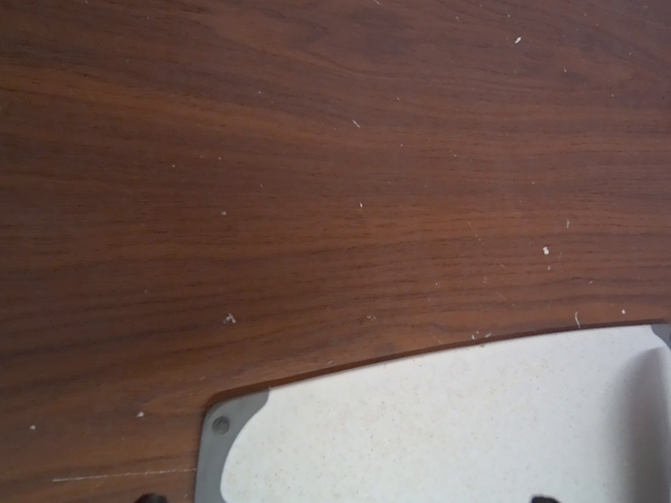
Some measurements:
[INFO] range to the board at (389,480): 17.8 cm.
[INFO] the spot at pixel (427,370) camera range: 19.4 cm.
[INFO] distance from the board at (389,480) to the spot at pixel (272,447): 6.4 cm.
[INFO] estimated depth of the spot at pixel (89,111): 17.2 cm.
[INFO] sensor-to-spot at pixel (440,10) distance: 23.8 cm.
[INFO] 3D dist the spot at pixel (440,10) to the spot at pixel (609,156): 15.3 cm.
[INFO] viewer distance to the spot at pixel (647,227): 26.2 cm.
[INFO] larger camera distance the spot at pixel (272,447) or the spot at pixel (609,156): The spot at pixel (609,156).
